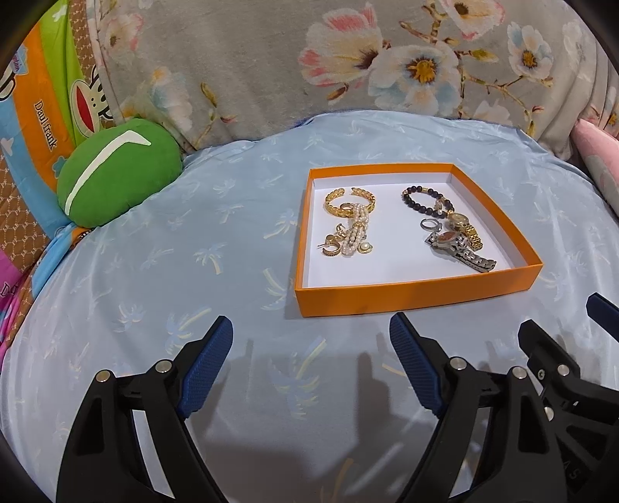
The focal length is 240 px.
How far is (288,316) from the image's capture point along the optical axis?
0.173 meters

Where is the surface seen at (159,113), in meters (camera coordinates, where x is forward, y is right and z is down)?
(0.448, -0.387, -0.355)

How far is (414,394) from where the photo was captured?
113mm

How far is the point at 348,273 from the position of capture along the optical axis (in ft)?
0.650

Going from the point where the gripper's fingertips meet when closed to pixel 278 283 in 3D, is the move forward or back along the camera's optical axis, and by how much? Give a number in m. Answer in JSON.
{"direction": "forward", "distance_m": 0.070}

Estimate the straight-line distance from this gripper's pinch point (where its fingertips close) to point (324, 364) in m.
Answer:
0.039

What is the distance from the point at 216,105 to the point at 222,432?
58.6 centimetres

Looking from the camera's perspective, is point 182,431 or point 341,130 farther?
point 341,130

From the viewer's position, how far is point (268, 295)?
191mm

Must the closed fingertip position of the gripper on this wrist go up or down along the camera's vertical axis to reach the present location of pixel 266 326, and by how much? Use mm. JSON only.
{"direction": "down", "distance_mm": 20}

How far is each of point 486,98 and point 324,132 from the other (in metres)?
0.416

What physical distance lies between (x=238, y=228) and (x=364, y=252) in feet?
0.500

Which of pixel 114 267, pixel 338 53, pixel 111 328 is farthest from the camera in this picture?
pixel 338 53

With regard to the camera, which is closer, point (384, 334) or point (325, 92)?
point (384, 334)

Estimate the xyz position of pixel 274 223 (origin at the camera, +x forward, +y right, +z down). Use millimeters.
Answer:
(273, -41, -33)

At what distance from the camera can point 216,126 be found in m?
0.493

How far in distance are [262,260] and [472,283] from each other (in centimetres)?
18.3

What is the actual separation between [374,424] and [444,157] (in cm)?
40.6

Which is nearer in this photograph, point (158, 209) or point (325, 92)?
point (158, 209)

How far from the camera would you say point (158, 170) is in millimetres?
448

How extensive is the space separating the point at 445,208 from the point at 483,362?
7.53 inches

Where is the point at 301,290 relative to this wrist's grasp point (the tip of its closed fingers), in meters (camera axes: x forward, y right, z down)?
(0.026, -0.005, -0.009)

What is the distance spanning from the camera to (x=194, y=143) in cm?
52.0

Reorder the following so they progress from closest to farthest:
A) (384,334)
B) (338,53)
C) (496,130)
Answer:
(384,334)
(338,53)
(496,130)

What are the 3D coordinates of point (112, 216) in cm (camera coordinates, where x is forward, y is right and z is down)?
(39.2, -44.2, -7.7)

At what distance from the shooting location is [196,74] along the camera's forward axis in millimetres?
377

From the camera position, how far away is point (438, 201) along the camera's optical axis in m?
0.249
